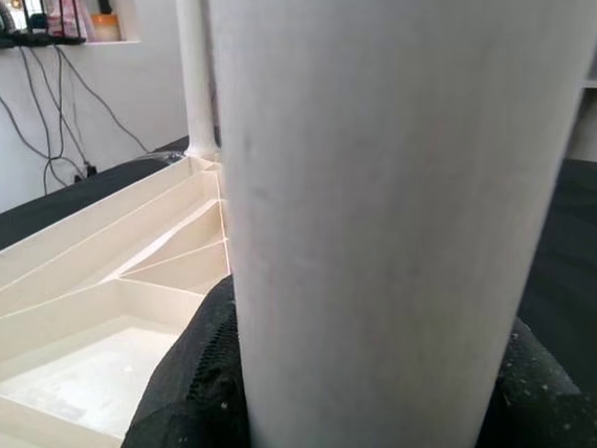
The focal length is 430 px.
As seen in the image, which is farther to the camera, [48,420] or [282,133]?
[48,420]

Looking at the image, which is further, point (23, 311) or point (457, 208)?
point (23, 311)

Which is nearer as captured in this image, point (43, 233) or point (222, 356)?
point (222, 356)

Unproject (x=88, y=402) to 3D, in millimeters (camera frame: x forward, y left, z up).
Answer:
(226, 111, -95)

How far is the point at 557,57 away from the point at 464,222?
0.066 feet

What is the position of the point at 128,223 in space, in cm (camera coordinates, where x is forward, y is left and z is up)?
(38.2, 15.1, 0.0)

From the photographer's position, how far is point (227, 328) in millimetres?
69

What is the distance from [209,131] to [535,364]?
0.547 m

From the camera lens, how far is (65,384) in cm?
23.6

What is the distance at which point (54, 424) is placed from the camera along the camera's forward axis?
0.613ft

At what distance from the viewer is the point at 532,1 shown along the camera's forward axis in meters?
0.042

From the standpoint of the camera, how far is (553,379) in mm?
61

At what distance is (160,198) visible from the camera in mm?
426

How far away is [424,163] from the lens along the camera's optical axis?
1.90 inches

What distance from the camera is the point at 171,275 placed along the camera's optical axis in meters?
0.303

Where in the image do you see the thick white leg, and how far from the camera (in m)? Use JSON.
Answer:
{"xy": [390, 193], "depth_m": 0.050}

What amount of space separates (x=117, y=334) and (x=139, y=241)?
124 millimetres

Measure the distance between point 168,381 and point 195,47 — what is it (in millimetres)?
531
